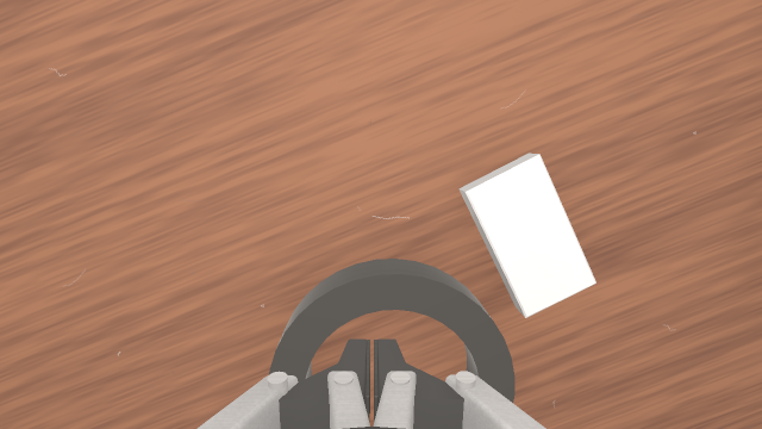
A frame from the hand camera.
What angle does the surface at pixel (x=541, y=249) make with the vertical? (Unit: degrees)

90 deg

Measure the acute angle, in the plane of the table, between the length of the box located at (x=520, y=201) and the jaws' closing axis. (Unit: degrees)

62 deg

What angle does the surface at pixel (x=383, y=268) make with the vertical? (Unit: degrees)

0 deg

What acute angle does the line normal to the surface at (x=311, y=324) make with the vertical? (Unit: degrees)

0 deg

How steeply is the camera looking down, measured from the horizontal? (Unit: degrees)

80 deg

